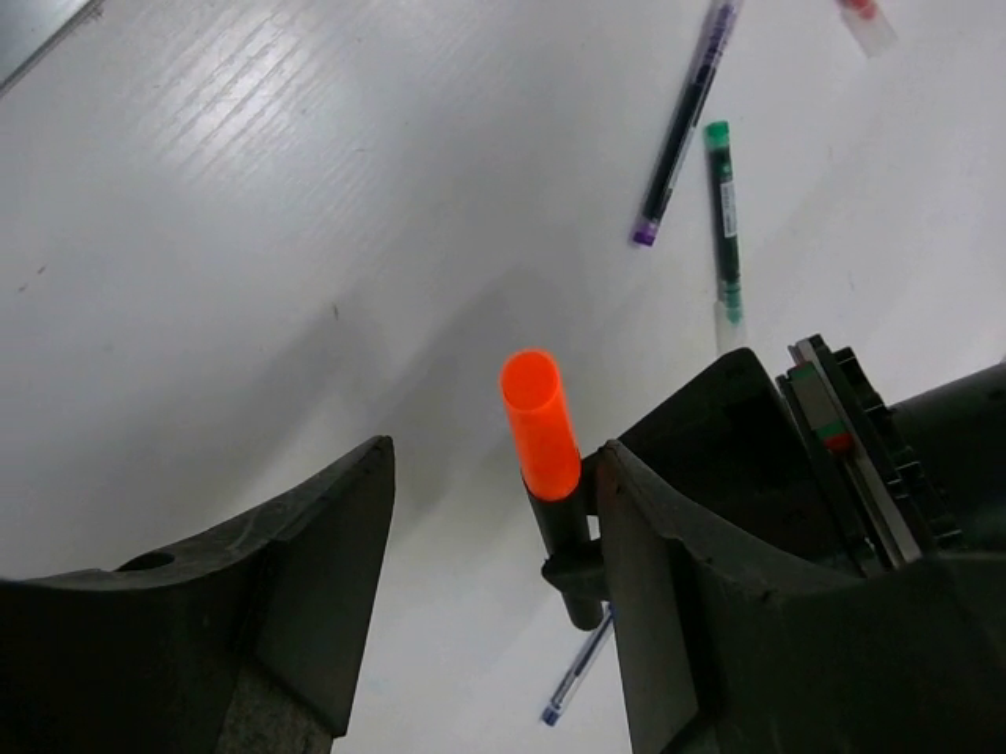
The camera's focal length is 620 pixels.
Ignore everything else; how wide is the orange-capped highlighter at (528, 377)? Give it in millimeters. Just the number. 14
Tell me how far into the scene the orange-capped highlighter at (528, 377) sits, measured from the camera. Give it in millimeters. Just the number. 149
